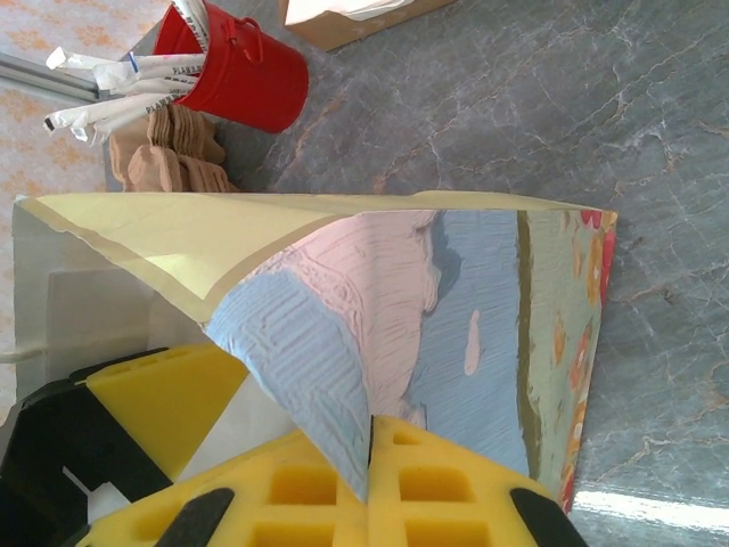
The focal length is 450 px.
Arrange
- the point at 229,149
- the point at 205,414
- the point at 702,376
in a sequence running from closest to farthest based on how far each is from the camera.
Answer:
the point at 205,414
the point at 702,376
the point at 229,149

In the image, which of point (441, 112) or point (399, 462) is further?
point (441, 112)

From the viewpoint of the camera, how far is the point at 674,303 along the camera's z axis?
0.881 ft

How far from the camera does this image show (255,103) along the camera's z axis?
426mm

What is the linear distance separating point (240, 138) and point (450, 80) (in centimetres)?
27.0

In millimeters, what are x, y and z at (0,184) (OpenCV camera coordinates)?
(-579, -135, 693)

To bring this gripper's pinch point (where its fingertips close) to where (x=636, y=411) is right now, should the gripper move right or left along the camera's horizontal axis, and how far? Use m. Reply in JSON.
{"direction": "right", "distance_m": 0.170}

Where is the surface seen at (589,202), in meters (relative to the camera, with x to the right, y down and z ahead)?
(0.148, -0.045, 0.298)

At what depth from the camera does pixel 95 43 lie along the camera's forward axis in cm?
70.2

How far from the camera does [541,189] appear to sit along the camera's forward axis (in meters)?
0.316

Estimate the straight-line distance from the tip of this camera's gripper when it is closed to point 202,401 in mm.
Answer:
127

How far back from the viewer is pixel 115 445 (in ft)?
0.577

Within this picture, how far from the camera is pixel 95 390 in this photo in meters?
0.170

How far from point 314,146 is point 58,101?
2.017 ft

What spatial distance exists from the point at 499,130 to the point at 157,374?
0.282 metres

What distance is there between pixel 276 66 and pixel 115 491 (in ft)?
1.217

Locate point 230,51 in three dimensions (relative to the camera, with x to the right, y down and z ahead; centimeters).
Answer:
(-11.8, -18.6, 37.8)

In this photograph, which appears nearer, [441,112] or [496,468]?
[496,468]

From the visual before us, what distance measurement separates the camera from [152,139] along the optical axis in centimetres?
44.5

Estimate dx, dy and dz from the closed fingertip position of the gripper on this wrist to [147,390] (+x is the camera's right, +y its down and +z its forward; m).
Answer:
(-0.091, 0.014, 0.088)

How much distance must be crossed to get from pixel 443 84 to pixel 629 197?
169 mm

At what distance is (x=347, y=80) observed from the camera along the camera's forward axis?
0.423 metres

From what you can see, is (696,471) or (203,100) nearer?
(696,471)

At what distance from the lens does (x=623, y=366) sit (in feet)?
0.937

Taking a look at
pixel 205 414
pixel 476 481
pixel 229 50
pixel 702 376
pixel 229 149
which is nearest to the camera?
pixel 476 481

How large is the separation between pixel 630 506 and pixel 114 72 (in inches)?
17.26

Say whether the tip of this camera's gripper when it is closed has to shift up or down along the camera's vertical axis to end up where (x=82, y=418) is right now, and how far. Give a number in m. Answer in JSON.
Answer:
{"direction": "down", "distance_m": 0.022}
